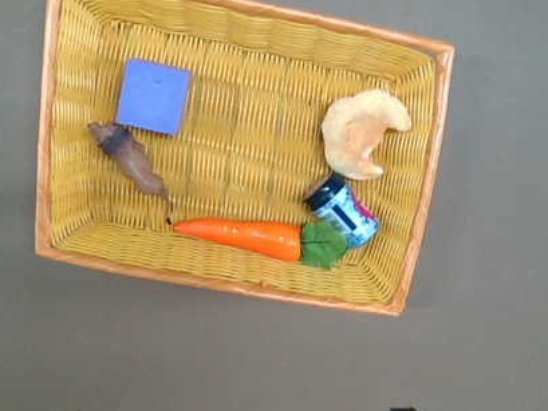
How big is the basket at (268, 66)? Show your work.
True span ≈ 39.7 cm
Edge pixels: (40, 109), (432, 182)
Span in pixels = sqrt((432 - 40)^2 + (182 - 109)^2) = 399 px
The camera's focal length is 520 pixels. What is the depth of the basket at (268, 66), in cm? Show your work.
Distance = focal length * true span / span in pixels = 520 * 39.7 / 399 = 51.7 cm
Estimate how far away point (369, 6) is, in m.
0.558
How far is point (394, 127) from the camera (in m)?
0.548
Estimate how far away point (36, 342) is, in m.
0.604
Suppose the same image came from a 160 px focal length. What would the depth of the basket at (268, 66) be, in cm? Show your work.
Distance = focal length * true span / span in pixels = 160 * 39.7 / 399 = 15.9 cm
